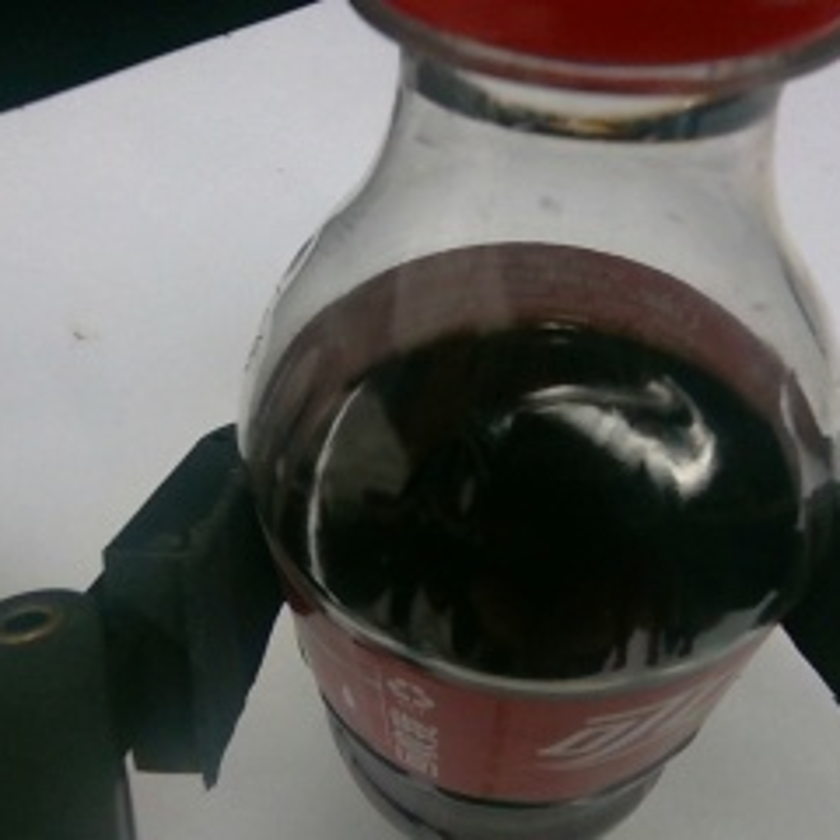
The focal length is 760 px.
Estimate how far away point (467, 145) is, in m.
0.059
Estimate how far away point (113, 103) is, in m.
0.424
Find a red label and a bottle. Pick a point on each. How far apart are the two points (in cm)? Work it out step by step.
Red label: pixel (498, 743), depth ≈ 7.7 cm
Bottle: pixel (547, 421), depth ≈ 6.5 cm
Offset across the image ≈ 3.3 cm
Depth offset = 7.7 - 6.5 = 1.2 cm
Total distance = sqrt(offset across the image^2 + depth offset^2) = sqrt(3.3^2 + 1.2^2) = 3.5 cm
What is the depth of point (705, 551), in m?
0.067
